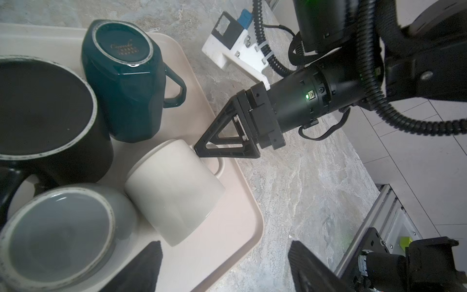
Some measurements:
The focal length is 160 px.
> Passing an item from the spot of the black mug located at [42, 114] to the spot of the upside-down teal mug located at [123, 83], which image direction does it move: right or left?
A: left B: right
B
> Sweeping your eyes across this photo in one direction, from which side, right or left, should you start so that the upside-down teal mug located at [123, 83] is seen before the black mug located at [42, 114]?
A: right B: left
A
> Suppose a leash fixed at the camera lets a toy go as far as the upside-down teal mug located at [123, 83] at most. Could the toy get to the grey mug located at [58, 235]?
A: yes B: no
A
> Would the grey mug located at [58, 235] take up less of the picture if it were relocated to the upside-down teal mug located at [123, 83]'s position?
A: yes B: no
A
